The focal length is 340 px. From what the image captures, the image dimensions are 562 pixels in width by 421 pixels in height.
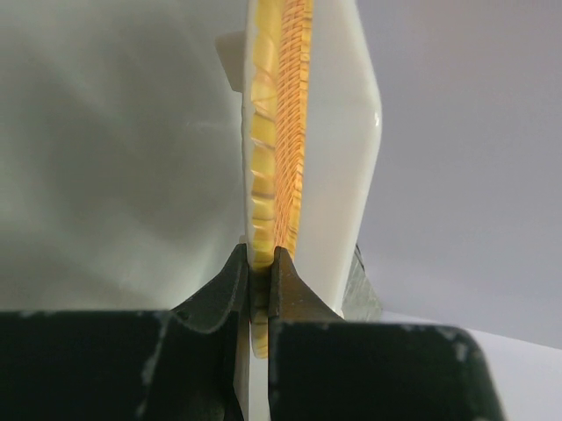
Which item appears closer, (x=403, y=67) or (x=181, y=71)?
(x=181, y=71)

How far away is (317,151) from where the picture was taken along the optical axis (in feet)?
1.11

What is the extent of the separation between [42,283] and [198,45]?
0.21m

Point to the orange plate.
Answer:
(281, 132)

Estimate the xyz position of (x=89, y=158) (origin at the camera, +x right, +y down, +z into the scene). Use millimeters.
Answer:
(-121, -35, 216)

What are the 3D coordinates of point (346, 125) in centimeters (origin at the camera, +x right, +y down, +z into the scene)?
(6.4, -8.3, 32.8)

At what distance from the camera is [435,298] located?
0.83 m

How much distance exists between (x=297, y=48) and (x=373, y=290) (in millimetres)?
823

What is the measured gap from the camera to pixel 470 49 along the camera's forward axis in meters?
0.29

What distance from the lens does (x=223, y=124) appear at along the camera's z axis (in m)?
0.32

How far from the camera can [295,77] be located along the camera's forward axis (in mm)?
172

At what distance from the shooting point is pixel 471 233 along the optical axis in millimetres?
545

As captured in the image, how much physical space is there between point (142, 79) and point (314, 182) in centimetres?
16.9

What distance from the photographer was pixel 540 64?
0.28m

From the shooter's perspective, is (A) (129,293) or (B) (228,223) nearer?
(A) (129,293)

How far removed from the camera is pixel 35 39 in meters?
0.18

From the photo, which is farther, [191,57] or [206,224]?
[206,224]

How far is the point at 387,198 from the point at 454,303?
0.43m
